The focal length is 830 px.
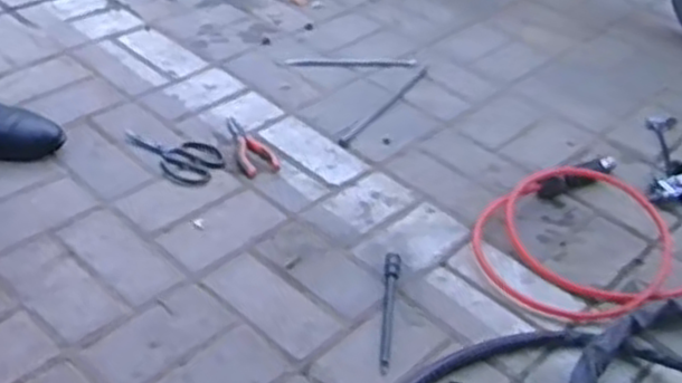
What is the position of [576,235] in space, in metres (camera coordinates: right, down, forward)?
(0.344, 0.064, 1.258)

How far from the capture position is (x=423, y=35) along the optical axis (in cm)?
167.1

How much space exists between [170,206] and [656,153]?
0.820m

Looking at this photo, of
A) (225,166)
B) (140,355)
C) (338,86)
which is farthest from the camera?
(338,86)

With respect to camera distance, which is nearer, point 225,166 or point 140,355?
point 140,355

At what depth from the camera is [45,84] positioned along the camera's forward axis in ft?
4.503

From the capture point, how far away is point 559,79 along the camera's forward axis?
159.9 cm

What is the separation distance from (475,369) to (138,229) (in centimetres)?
49.0

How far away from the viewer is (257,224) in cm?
118.8

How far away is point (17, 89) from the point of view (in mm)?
1339

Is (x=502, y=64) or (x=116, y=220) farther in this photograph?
(x=502, y=64)

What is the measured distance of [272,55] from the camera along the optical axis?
1534mm

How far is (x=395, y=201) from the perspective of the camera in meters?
1.267

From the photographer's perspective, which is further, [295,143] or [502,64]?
[502,64]

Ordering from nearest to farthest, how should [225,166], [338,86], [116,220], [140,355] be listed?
[140,355]
[116,220]
[225,166]
[338,86]

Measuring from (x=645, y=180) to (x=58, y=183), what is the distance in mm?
910

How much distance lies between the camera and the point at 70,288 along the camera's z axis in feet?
3.429

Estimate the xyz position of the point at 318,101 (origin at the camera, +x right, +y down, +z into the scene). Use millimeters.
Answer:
(-43, -157, 1429)

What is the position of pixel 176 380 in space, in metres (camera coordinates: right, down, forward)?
(-0.196, 0.222, 0.965)

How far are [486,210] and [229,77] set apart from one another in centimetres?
51.4

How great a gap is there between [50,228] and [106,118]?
0.871 feet

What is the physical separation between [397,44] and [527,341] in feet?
2.434

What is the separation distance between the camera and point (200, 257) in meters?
1.118
